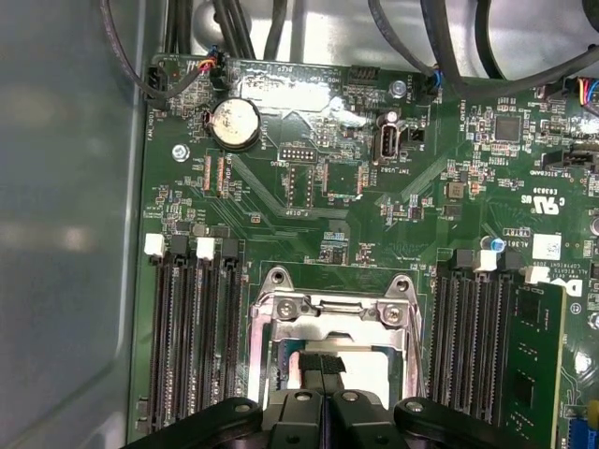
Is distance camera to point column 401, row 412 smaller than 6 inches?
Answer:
Yep.
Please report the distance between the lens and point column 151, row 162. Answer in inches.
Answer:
7
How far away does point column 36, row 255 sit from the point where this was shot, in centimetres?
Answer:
10
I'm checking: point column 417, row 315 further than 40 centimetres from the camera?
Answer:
Nope.
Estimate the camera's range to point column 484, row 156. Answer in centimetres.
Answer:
17
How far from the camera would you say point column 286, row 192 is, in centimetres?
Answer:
17
